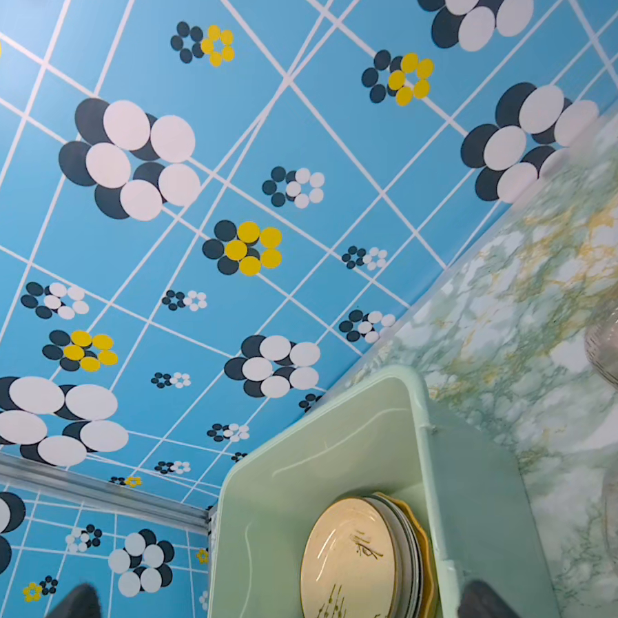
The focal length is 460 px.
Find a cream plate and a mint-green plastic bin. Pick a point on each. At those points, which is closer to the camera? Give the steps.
Cream plate: pixel (346, 577), depth ≈ 58.6 cm
Mint-green plastic bin: pixel (379, 439), depth ≈ 52.6 cm
Depths: 52.6 < 58.6
Closer: mint-green plastic bin
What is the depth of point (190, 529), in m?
1.065
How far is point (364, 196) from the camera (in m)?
0.672
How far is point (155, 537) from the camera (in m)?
1.003
